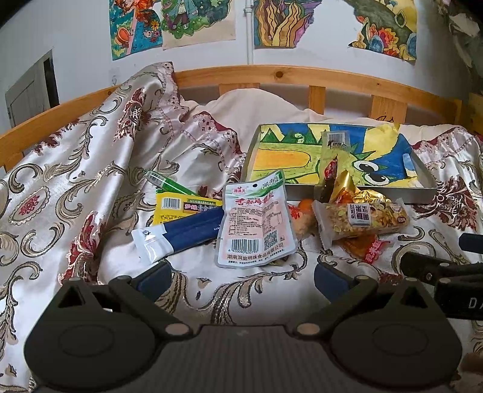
Which vertical rule-of-thirds line is the cloth at (72,202) farther from: right or left?
[1] left [2] right
2
To crop this photo so the white packet at (255,235) is cut out but the yellow pack stays in, which side should be trimmed: right or left?
[1] right [2] left
1
If I put my fingers on the left side of the white packet at (255,235), from the camera's view, are they between the white packet at (255,235) and the yellow pack?
[1] yes [2] no
1
Where, right or left, would the cloth at (72,202) be in a left-right mirrored copy of the picture?
[1] right [2] left
1
